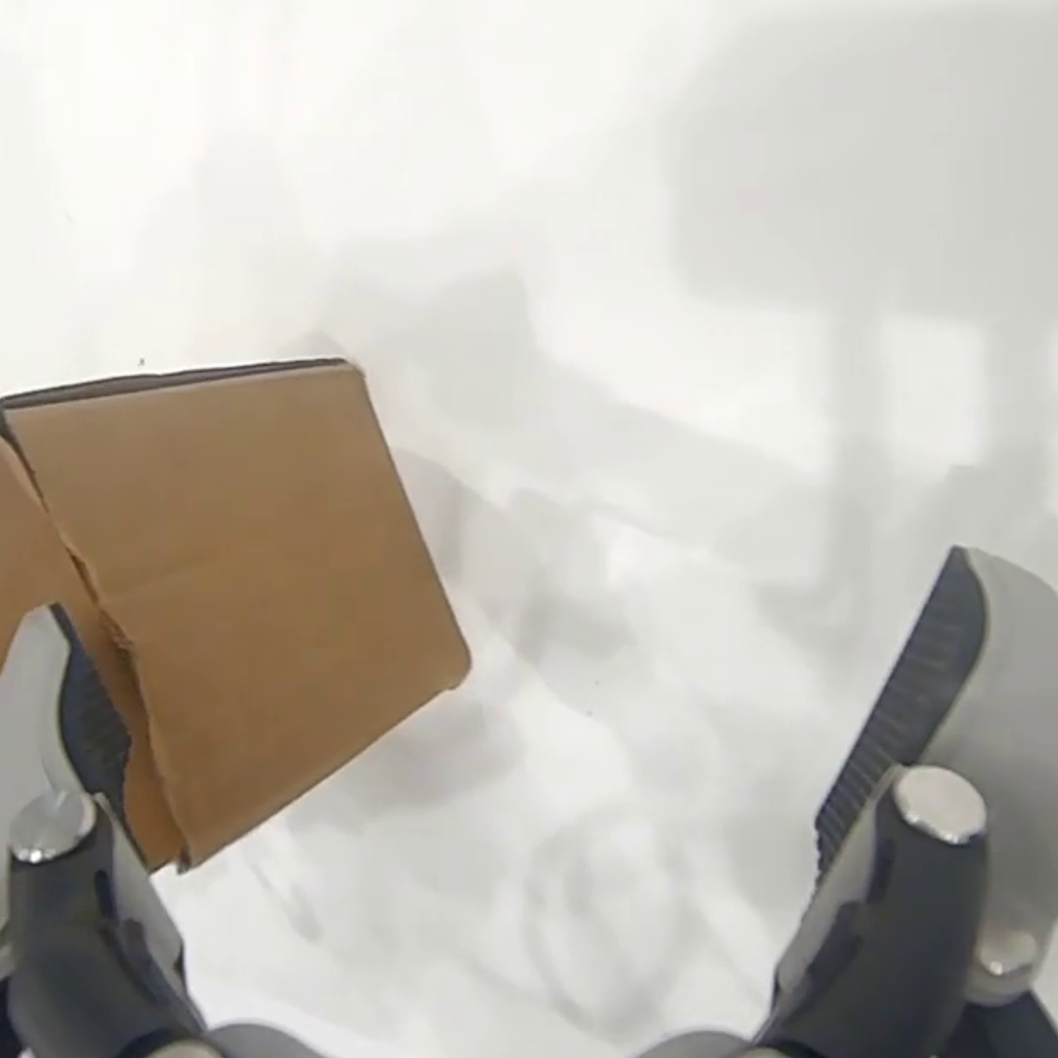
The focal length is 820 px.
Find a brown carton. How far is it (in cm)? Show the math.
Pixel: (238, 585)
Edge pixels: (80, 385), (252, 827)
Size in pixels = √((252 − 80)² + (827 − 385)²) = 474 px
Actual size ≈ 8.1 cm
Depth = focal length × actual size / size in pixels = 820 × 8.1 / 474 = 14.0 cm
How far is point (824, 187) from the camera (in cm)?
12.4
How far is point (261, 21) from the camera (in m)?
0.174
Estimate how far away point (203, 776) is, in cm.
13.3
